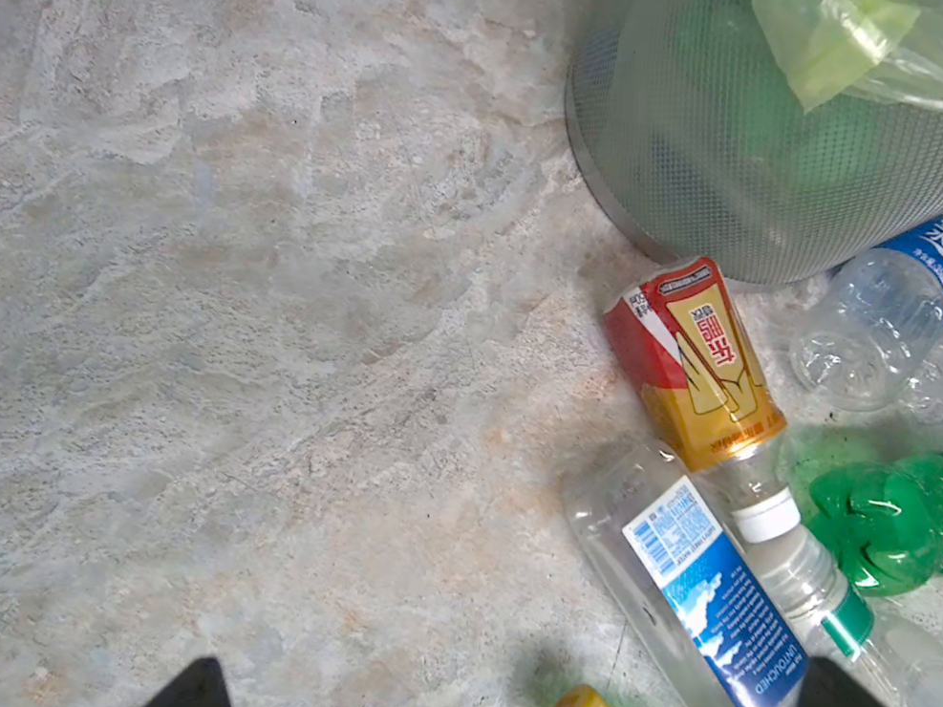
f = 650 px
With x growing to the right, is centre_x minus the green bottle at <930, 515>'s x greater than zero? -> no
Would the green bottle at <930, 515> mostly fit inside a crop of the image's left half? -> no
